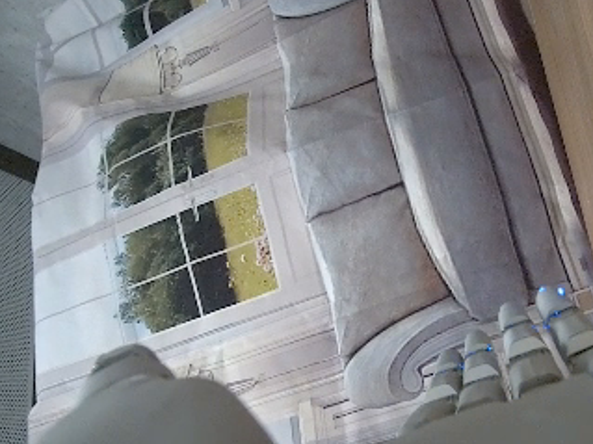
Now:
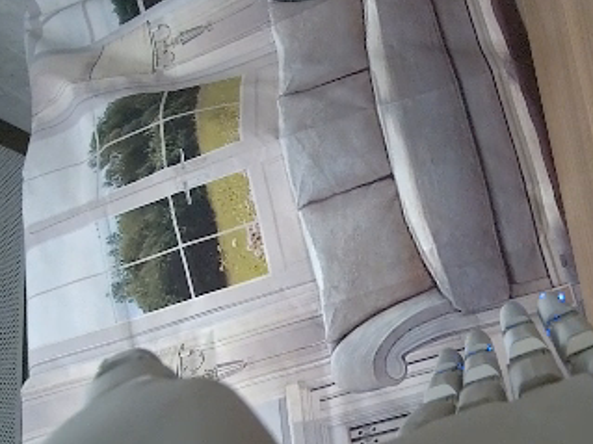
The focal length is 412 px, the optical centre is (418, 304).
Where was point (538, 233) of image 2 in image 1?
[555, 235]
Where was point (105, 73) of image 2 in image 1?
[113, 96]
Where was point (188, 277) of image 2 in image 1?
[197, 295]
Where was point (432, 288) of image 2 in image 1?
[447, 297]
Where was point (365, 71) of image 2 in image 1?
[372, 81]
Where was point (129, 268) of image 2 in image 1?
[136, 288]
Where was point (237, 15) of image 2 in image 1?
[243, 34]
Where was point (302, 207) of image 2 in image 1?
[311, 219]
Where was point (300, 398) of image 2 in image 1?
[313, 416]
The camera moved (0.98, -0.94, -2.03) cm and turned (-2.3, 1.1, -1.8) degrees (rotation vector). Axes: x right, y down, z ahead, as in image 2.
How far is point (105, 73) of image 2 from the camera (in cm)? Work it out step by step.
In image 1: (113, 96)
Lens distortion: small, but non-square pixels can throw off triangulation
Estimated depth ≈ 71.9 cm
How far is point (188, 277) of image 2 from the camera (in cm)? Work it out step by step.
In image 1: (197, 295)
Lens distortion: small
Without the rotation = (197, 295) rotated by (2.3, -1.1, 1.8) degrees = (187, 271)
Shift in y = 271 - 277 = -6 px, too small to triangulate
Estimated depth ≈ 61.7 cm
